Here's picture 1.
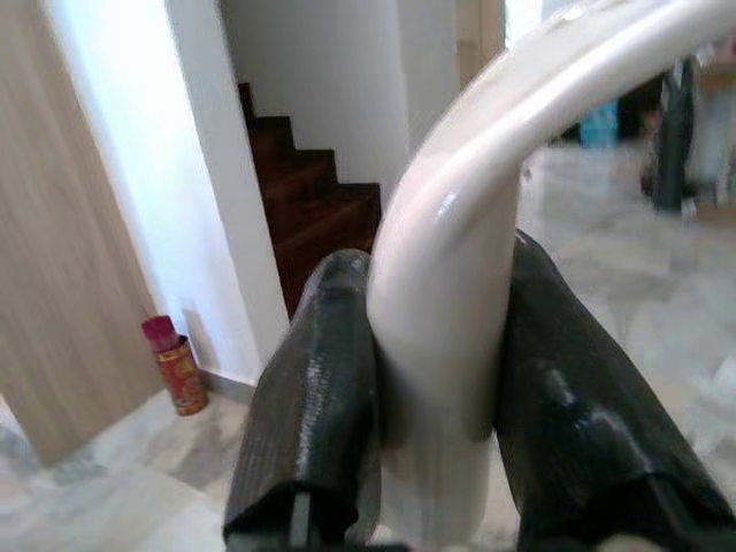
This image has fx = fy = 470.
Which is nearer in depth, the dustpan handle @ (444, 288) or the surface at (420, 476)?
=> The dustpan handle @ (444, 288).
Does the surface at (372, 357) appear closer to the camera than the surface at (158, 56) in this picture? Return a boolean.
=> True
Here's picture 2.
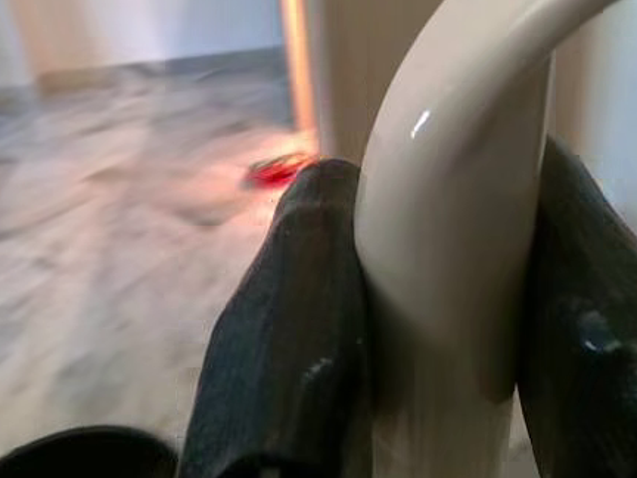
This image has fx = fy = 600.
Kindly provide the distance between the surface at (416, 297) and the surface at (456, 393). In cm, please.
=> 1.7 cm.
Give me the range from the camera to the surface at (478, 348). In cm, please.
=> 7.0 cm.
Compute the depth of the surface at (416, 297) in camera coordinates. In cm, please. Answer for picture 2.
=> 6.5 cm.
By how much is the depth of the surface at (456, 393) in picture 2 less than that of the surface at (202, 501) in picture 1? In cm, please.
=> 95.6 cm.
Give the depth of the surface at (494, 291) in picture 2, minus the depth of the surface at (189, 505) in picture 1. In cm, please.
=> -95.9 cm.
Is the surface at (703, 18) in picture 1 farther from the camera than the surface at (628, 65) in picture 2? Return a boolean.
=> False
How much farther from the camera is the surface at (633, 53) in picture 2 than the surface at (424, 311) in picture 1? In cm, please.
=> 71.6 cm.
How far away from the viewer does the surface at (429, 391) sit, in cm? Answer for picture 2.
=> 7.2 cm.
